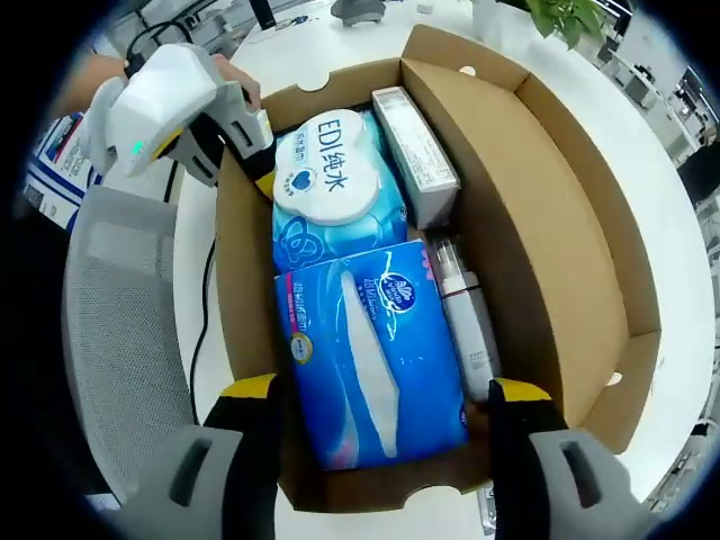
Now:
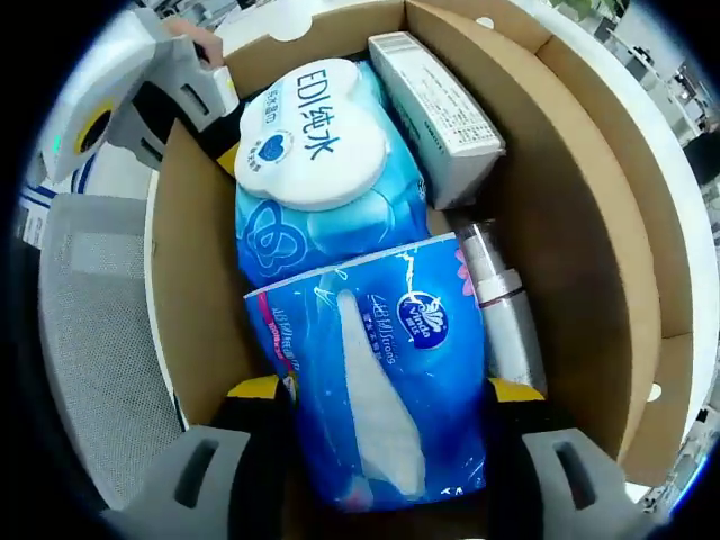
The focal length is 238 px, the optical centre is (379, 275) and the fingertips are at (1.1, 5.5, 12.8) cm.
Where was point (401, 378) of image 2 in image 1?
[382, 331]
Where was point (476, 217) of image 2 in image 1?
[449, 234]
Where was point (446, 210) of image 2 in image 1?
[425, 230]
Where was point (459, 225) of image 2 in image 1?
[434, 239]
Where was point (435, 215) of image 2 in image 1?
[416, 232]
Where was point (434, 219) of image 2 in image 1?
[414, 235]
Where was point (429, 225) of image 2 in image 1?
[408, 238]
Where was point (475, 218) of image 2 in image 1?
[448, 235]
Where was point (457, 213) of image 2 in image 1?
[435, 231]
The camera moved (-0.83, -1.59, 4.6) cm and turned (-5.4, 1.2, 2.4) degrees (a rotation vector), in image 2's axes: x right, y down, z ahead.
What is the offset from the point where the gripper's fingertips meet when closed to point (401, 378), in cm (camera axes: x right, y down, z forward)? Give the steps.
In image 1: (382, 331)
Lens distortion: too large to triangulate
Depth ≈ 7.8 cm
Right of the camera ≈ 0.8 cm
Down from the camera ≈ 3.6 cm
Offset = (right, down, depth) - fingertips = (0.8, 3.6, 7.8) - (1.1, 5.5, 12.8) = (-0.3, -1.9, -5.0) cm
Would the fingertips close on that exact spot? no
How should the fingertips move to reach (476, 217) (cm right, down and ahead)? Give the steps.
In image 1: (449, 234)
Lens distortion: too large to triangulate
Depth ≈ 13.4 cm
Right of the camera ≈ 5.9 cm
Down from the camera ≈ -3.5 cm
Offset = (right, down, depth) - fingertips = (5.9, -3.5, 13.4) - (1.1, 5.5, 12.8) = (4.8, -9.0, 0.6) cm
Would the fingertips close on that exact spot? no
